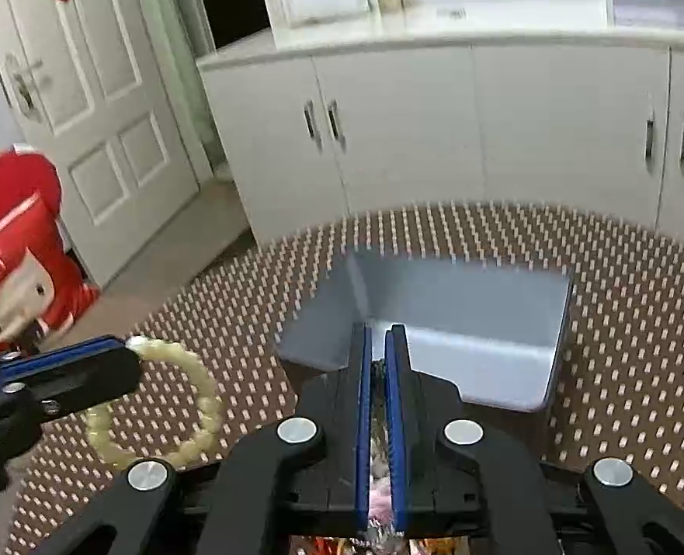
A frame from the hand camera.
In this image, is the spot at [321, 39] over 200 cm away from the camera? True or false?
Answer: false
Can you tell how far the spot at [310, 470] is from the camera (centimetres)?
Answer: 7.6 cm
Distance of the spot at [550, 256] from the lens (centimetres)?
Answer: 35.7 cm
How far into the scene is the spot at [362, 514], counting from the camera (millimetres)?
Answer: 67 mm
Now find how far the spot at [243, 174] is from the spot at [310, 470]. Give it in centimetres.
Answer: 135.3 cm
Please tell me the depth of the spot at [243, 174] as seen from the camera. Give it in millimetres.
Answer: 1358 mm
